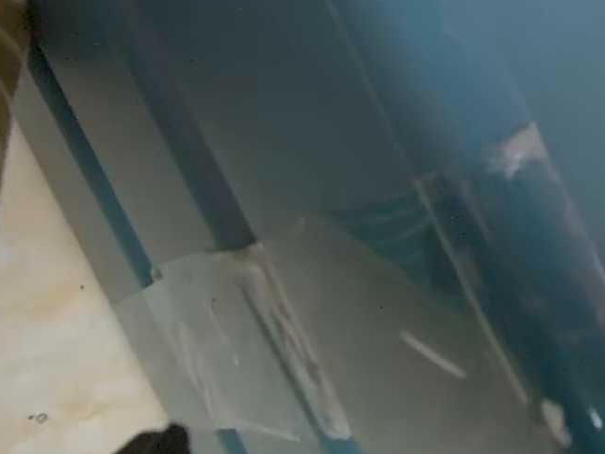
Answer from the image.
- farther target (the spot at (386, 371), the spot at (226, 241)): spot at (226, 241)
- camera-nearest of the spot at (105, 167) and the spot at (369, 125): spot at (369, 125)
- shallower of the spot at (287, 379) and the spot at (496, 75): spot at (496, 75)
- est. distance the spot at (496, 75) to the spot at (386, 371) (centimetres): 5
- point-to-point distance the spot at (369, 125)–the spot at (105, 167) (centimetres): 12
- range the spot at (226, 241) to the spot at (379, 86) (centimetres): 7
